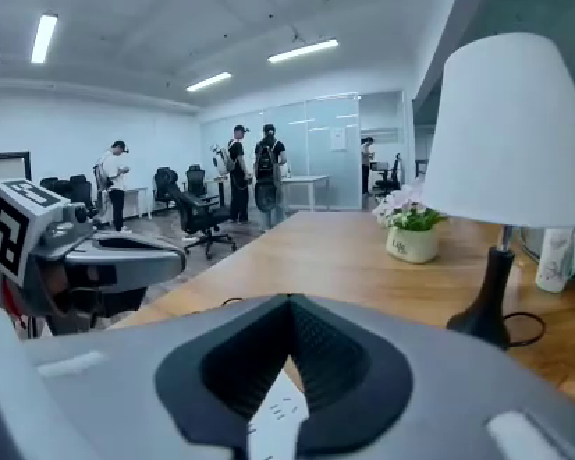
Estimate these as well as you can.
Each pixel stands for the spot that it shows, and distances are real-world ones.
How far would I have to move to get from the point at <222, 141> to the point at <279, 253> in a straight line? Answer: 5.04 meters
Camera distance of the point at <279, 253>? Answer: 0.62 meters
hey which is further back, the point at <163, 208> or the point at <439, 311> Answer: The point at <163, 208>
Tell me the distance from the viewpoint to the point at <315, 127>. Answer: 3.85 meters
How far is the point at <396, 99> from where the picture was taken? Answer: 3.45 meters
Taking 2.3 meters as the threshold, is the point at <222, 141> beyond it from the camera? (Y/N) Answer: Y
From this vantage point, how far off is the point at <387, 116>? Answer: 3.73 meters
From the point at <163, 208>, how far is the point at <439, 311>? Answer: 5.55 meters
